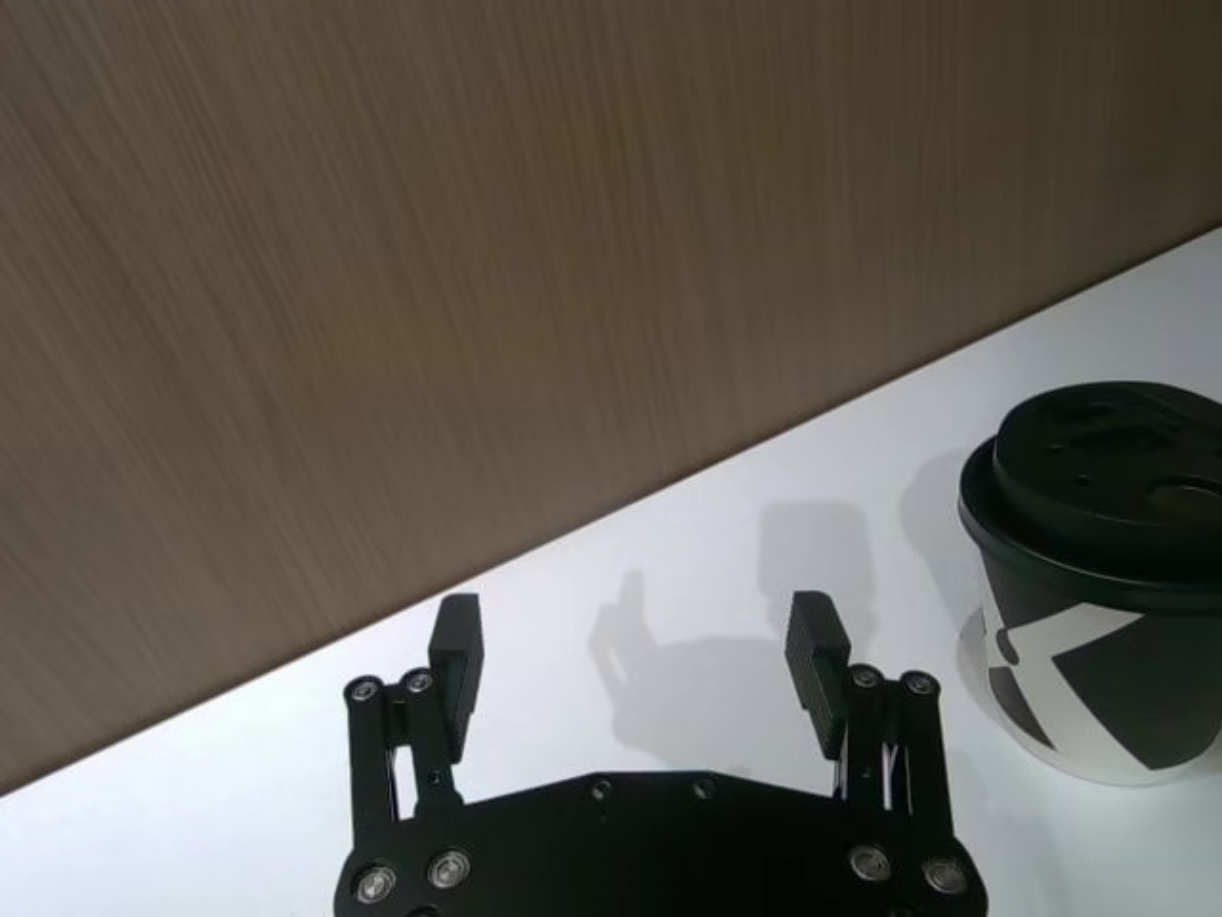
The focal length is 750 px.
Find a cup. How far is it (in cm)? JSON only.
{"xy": [1093, 495], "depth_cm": 19.5}
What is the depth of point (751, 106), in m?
0.37
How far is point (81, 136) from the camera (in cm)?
25.7
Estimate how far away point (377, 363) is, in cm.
33.7
